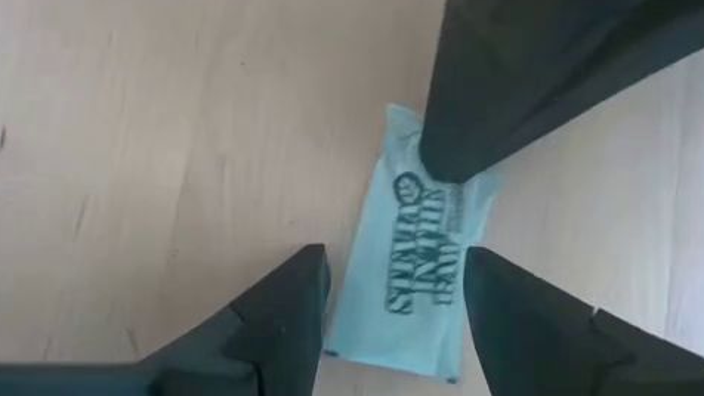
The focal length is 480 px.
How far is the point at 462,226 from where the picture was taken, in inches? 4.5 in.
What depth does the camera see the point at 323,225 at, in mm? The camera is 105 mm from the point at 323,225.
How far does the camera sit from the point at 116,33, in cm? Around 9.8 cm.
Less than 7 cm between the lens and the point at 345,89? no
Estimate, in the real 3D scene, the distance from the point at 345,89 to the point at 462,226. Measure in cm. About 4.3 cm apart.
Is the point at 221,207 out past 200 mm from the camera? no
